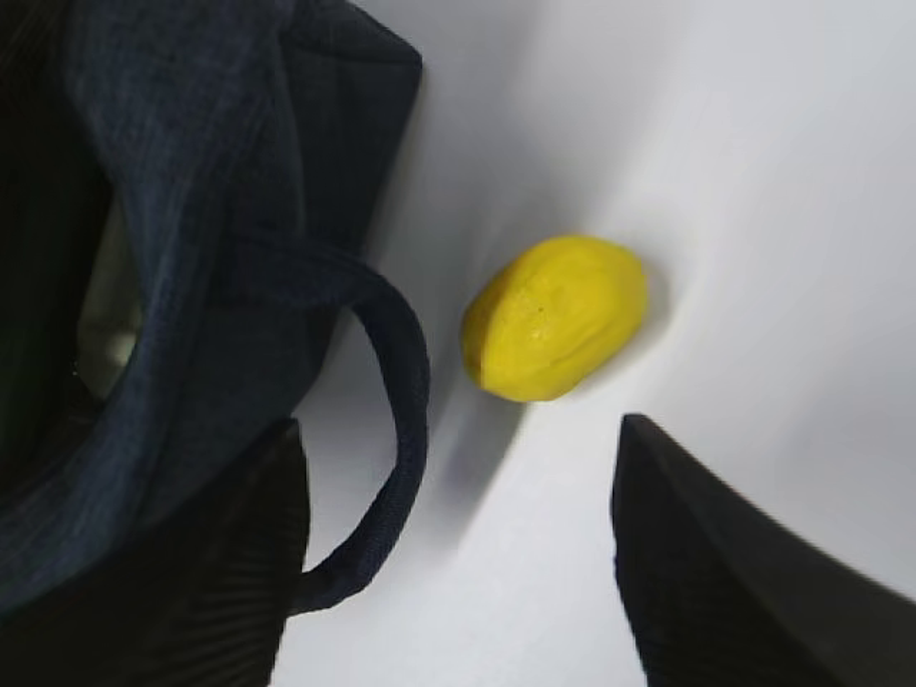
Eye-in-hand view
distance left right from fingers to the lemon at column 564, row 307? right by 1.5 in
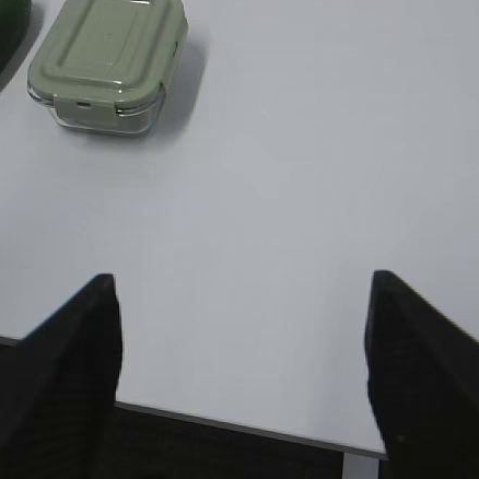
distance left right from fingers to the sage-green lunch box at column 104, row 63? left by 3.9 in
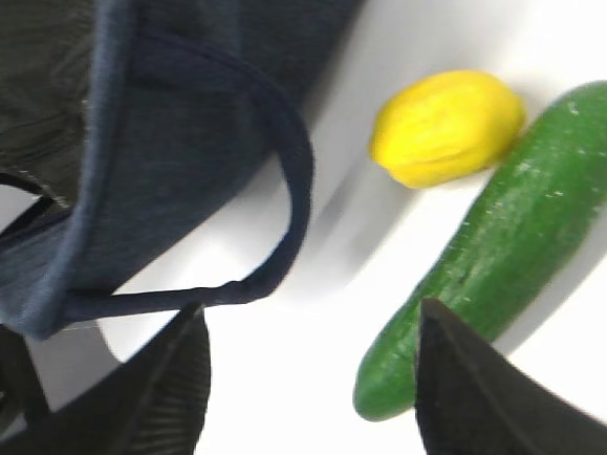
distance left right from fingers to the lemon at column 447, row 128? right by 2.3 in
